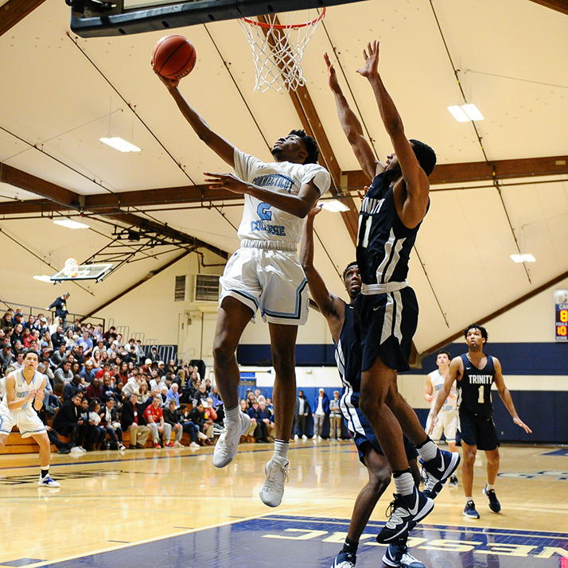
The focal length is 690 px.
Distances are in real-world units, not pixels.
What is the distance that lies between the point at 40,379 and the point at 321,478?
176 inches

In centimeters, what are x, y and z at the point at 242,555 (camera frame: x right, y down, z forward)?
(-29, 190, 480)

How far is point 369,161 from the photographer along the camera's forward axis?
4742mm

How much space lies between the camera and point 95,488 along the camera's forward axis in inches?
340

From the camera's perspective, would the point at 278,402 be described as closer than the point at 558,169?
Yes

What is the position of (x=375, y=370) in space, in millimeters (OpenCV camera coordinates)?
(543, 510, 4055)

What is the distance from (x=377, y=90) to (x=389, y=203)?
0.71 meters

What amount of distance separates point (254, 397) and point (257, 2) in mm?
18439

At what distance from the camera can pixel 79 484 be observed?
9141mm

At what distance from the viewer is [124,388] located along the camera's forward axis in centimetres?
1725

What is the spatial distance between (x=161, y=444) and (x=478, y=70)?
38.2 ft

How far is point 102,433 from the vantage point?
15336mm

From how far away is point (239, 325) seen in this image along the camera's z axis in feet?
13.5

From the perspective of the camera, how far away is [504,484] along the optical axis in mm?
10555

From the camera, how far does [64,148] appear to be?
16922mm

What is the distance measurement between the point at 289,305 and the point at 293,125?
1219cm

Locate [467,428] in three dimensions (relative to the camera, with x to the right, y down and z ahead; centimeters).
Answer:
(209, 165, 783)

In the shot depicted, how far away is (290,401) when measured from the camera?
4312 mm

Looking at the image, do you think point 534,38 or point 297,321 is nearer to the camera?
point 297,321

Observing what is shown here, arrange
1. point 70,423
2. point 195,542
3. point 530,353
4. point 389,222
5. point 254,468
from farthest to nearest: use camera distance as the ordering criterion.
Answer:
1. point 530,353
2. point 70,423
3. point 254,468
4. point 195,542
5. point 389,222

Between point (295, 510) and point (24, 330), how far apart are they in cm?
1156

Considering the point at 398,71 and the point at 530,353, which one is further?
the point at 530,353

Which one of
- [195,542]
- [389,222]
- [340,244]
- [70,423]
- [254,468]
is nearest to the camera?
[389,222]
